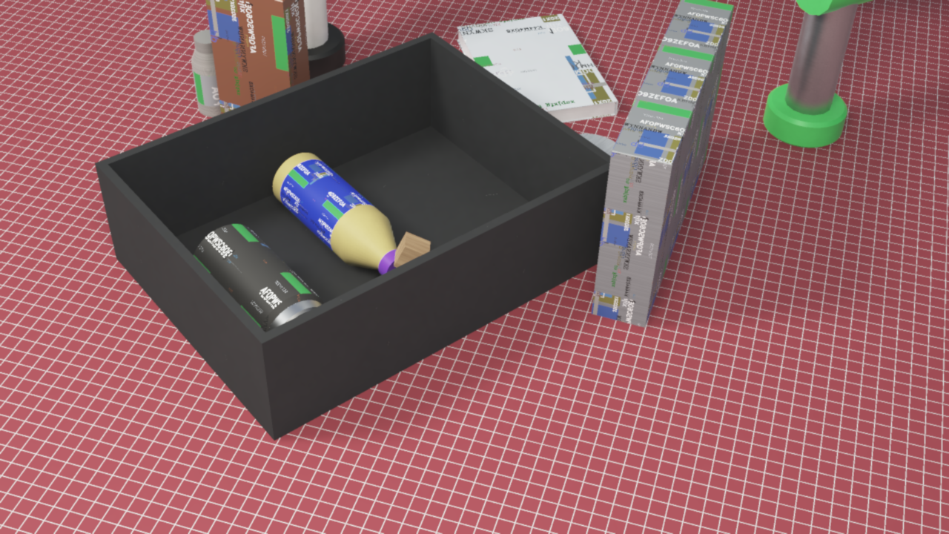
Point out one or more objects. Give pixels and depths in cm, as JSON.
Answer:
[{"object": "book", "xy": [541, 65], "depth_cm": 148.2}, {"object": "block", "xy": [410, 248], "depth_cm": 114.0}]

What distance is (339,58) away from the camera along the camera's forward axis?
1484 mm

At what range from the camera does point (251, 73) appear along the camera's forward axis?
132.0 centimetres

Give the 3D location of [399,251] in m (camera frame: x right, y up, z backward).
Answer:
(-0.070, 0.014, -1.151)

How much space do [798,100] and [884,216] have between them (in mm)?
170

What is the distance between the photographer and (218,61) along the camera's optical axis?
1.33 meters

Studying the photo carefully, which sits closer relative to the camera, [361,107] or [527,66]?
[361,107]

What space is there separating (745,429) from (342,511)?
0.36 meters

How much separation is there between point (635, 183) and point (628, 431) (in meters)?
0.22

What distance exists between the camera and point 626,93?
1476 millimetres

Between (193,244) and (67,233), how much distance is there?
134mm

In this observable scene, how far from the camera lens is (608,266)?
1.14 meters

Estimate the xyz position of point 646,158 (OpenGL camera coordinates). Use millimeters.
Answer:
(148, 93, -1050)

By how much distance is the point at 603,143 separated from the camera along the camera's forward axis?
1.34m

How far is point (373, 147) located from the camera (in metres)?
1.37

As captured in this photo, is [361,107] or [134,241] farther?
[361,107]

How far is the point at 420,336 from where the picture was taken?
1.11m

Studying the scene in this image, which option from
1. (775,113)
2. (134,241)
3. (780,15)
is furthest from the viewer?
(780,15)
